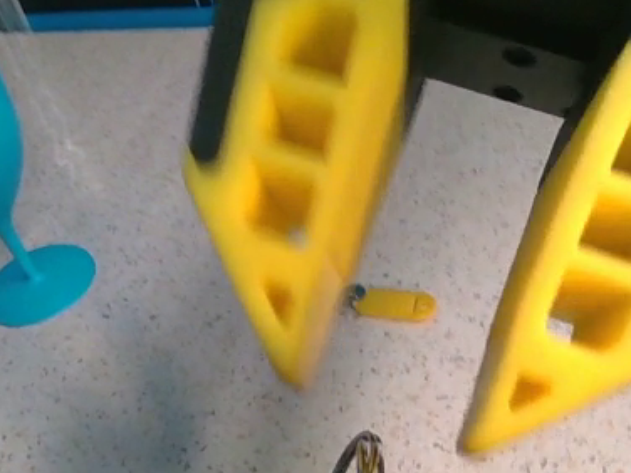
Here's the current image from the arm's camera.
- Find the depth of the yellow-orange key at (393, 304). Report lengths in cm. A rough figure will do.
- 37 cm
- Find the depth of pixel (353, 145). Report lengths in cm. A rough figure will do.
- 9 cm
- Find the depth of pixel (406, 198). Report lengths in cm. A rough figure will do.
- 45 cm
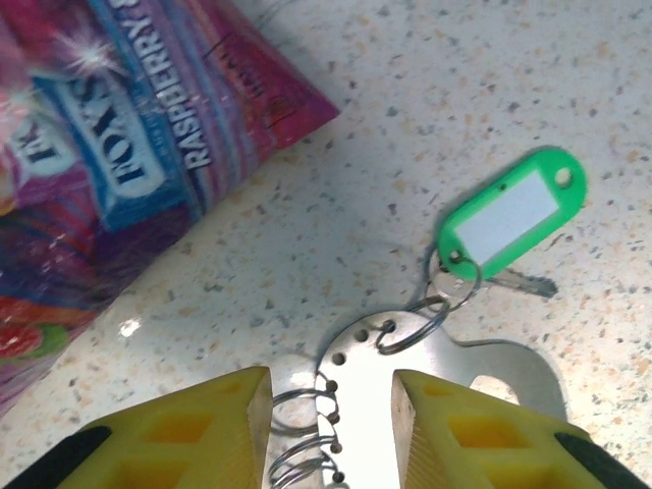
- Find the depth of the tabletop at (509, 83). Report lengths in cm. A rough figure will do.
- 11 cm
- Find the depth of pixel (614, 108). Report lengths in cm. A rough figure will do.
- 11 cm
- Find the depth of pixel (515, 50). Report lengths in cm. A rough figure will do.
- 11 cm
